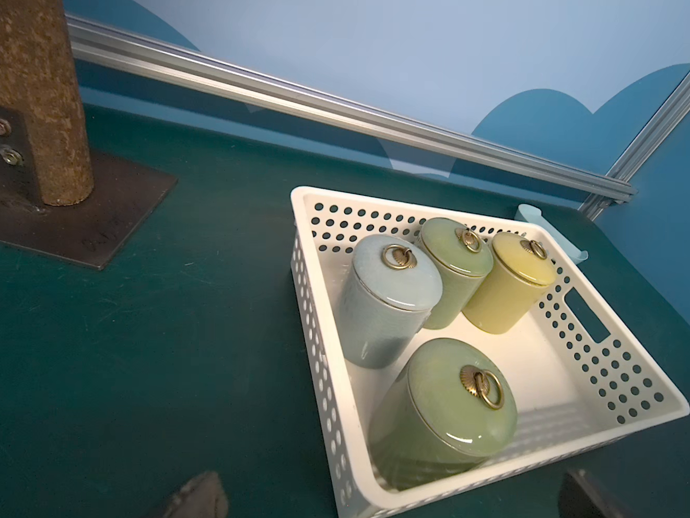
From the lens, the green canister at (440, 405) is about 20.2 centimetres away.
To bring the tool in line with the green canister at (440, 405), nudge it right.
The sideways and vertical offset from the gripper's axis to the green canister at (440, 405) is 2.7 centimetres right and 6.5 centimetres down.
